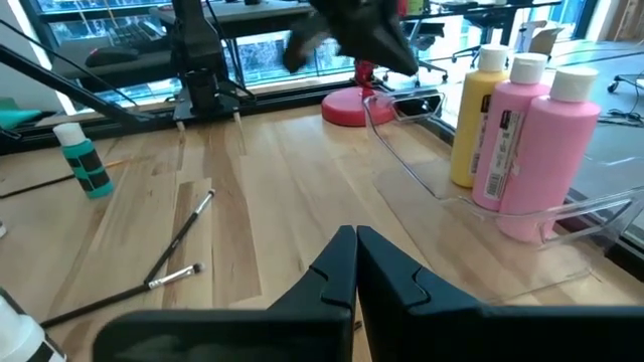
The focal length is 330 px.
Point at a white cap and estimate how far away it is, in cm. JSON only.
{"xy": [576, 78], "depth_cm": 24.9}
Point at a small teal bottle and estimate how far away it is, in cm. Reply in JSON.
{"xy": [76, 146], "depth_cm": 40.5}
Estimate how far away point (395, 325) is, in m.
0.063
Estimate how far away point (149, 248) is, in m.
0.352
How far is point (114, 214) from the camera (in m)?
0.406
